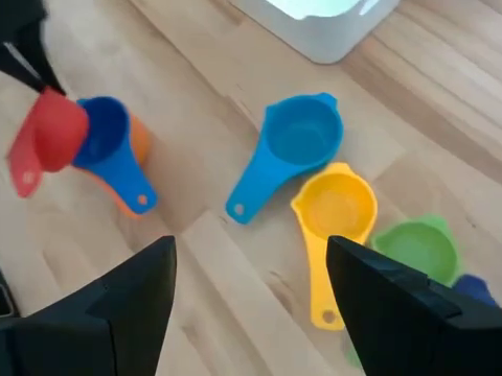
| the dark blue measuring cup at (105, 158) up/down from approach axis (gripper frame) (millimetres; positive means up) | -33 |
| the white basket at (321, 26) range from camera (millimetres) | 310 |
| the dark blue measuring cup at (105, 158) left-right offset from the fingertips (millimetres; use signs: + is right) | -131 |
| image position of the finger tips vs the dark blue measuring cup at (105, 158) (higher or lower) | lower |
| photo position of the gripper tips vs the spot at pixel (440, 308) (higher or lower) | higher |
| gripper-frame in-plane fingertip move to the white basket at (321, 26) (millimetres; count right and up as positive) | [78, 88] |
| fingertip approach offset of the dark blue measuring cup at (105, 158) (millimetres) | 232 |
